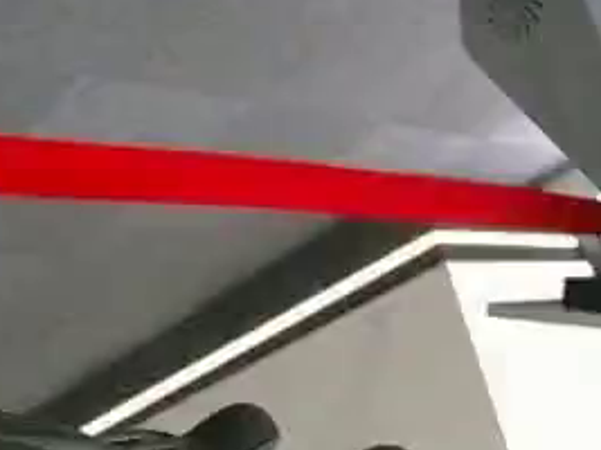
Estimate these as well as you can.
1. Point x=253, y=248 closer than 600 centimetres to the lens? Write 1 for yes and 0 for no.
1
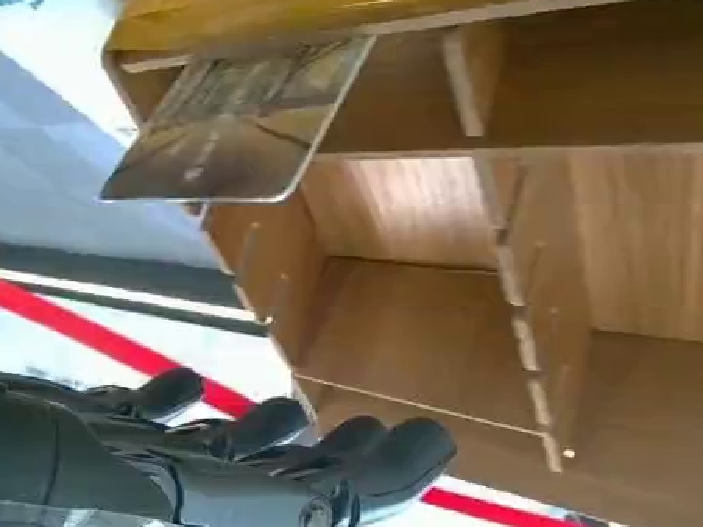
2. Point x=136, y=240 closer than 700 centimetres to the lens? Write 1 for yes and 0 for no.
1
